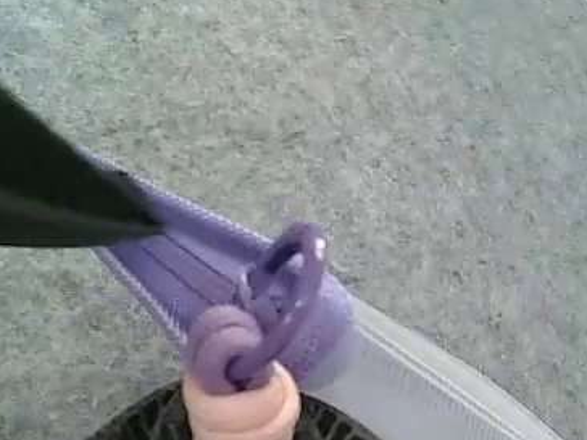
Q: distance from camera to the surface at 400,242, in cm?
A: Roughly 36 cm from the viewpoint.
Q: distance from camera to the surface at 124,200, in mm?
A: It's about 112 mm away.
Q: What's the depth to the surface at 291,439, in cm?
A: Estimated at 11 cm.
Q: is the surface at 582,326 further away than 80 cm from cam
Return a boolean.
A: false
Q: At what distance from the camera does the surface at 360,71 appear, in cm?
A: The depth is 41 cm.
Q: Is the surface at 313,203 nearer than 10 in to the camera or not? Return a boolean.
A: false
